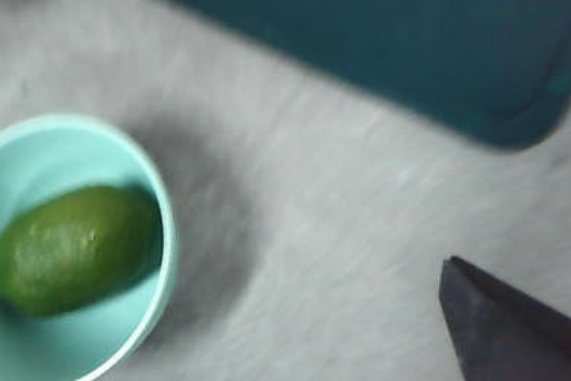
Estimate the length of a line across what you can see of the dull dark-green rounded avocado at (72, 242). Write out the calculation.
Real span ≈ 5.1 cm
Opposite edges: (54, 196), (96, 302)
Apparent span = √((96 - 54)² + (302 - 196)²) = 114 px
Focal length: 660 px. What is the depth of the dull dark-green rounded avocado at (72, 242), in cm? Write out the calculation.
Distance = focal length · real span / apparent span = 660 · 5.1 / 114 = 29.5 cm
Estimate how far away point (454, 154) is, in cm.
30.3
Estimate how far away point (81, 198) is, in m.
0.297
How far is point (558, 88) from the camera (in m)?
0.292
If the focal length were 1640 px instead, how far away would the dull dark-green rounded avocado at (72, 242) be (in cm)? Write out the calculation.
Distance = focal length · real span / apparent span = 1640 · 5.1 / 114 = 73.4 cm
